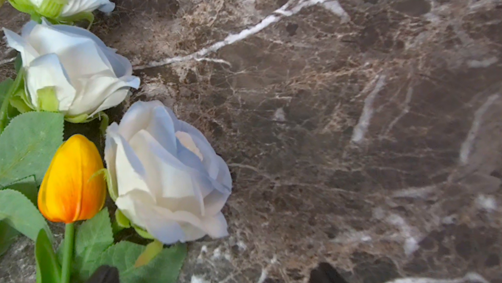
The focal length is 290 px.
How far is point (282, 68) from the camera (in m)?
0.19
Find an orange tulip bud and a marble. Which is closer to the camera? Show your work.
Orange tulip bud: at (73, 191), depth ~ 15.1 cm
Marble: at (386, 55), depth ~ 17.5 cm
Compare the depths: 15.1 < 17.5
Closer: orange tulip bud
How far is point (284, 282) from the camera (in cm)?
15.9
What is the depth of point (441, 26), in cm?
17.2
